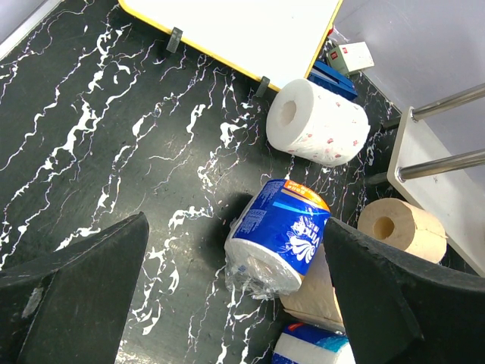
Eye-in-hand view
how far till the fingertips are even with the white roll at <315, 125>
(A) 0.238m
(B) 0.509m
(A) 0.238m
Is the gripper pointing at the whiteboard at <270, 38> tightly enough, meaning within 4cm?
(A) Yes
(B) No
(B) No
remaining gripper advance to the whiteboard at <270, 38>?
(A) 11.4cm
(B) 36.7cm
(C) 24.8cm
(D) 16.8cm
(B) 36.7cm
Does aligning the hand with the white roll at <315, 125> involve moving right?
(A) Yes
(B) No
(A) Yes
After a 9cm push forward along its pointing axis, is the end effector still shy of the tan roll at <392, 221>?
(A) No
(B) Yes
(B) Yes
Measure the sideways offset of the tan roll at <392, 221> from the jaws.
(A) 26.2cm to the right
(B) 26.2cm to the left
(A) 26.2cm to the right
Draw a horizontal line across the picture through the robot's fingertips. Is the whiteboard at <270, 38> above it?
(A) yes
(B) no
(A) yes
